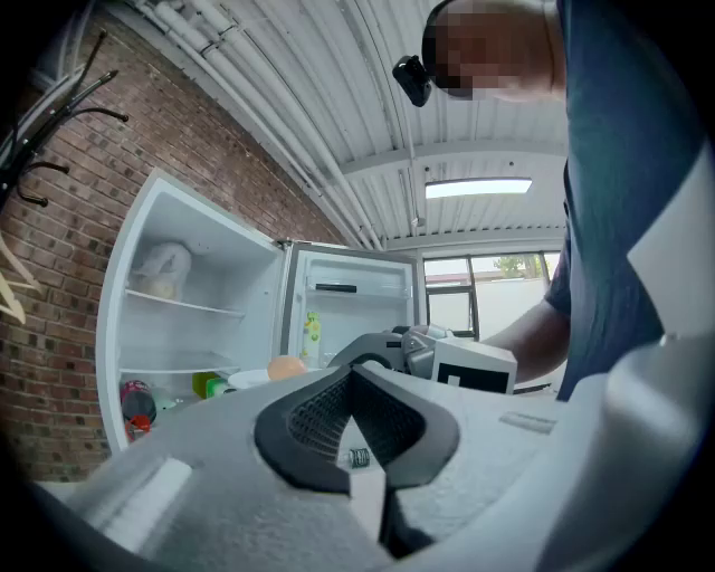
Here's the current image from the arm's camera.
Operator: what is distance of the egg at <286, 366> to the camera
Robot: 19.7 centimeters
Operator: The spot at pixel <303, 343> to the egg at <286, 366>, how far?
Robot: 26.7 centimeters
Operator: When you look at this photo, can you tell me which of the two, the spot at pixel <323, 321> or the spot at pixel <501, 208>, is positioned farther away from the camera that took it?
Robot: The spot at pixel <501, 208>
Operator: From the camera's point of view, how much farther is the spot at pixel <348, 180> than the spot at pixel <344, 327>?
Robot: 121.7 centimeters
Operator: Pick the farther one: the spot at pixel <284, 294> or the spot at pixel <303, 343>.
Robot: The spot at pixel <284, 294>
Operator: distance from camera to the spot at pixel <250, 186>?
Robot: 108.1 centimeters
